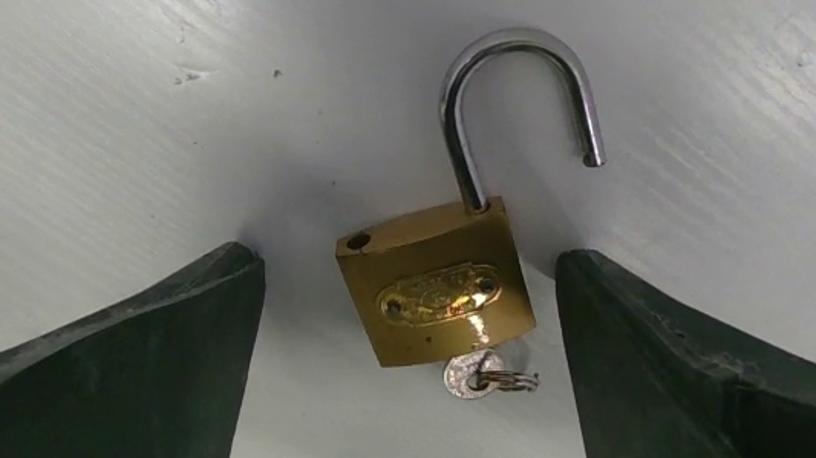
How far does the brass padlock near 430,268 sit to either side of the jaws? -> right: 5 millimetres
how much left or right till im lined up with the shackle near 516,39 -> right: 21 millimetres
Moving forward 10 millimetres along where it's aimed, does the hand stay short of the shackle near 516,39? -> yes
